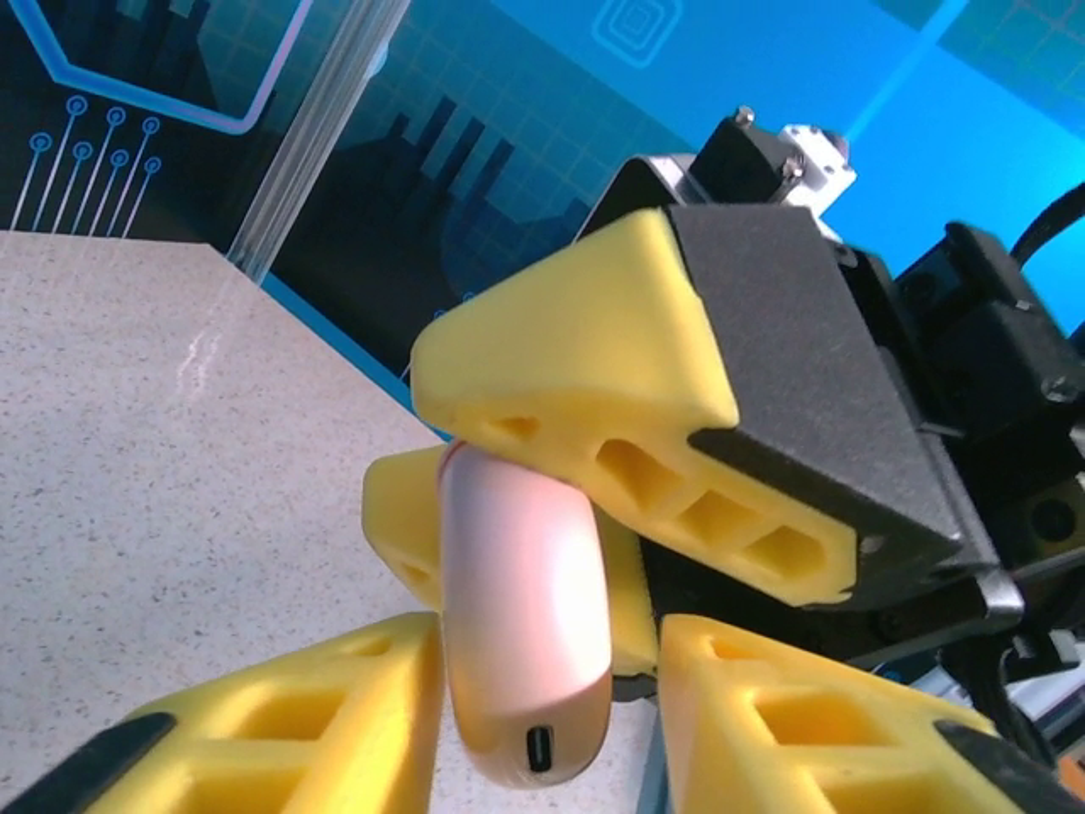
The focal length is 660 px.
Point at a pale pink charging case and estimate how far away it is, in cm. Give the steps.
Pixel: (523, 611)
Edges: (441, 616), (609, 613)
Apparent size = sqrt((609 - 441)**2 + (616 - 613)**2) = 168 px
Real size ~ 1.9 cm
Depth = focal length * real size / apparent size = 660 * 1.9 / 168 = 7.5 cm
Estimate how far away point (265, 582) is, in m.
0.431
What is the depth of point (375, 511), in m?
0.117
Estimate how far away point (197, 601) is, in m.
0.390
